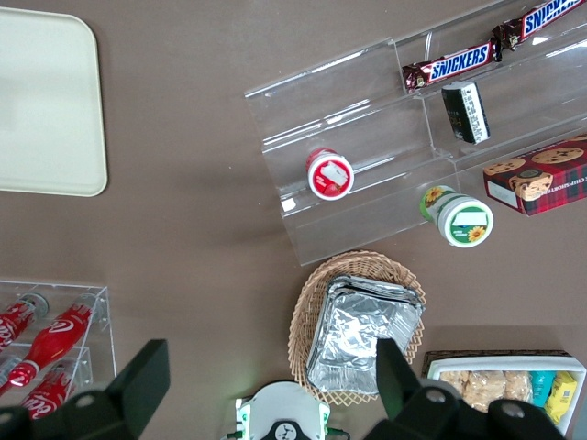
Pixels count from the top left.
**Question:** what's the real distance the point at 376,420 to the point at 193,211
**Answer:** Somewhere around 581 millimeters.

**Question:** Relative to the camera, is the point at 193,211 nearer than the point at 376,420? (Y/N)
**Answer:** Y

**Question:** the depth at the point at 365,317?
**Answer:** 568 millimeters from the camera.

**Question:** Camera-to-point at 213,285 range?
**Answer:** That's 633 millimeters.

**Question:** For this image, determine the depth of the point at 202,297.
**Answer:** I'd say 639 millimeters.

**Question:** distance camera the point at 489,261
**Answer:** Depth: 643 millimeters.

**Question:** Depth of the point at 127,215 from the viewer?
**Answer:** Looks like 587 millimeters.

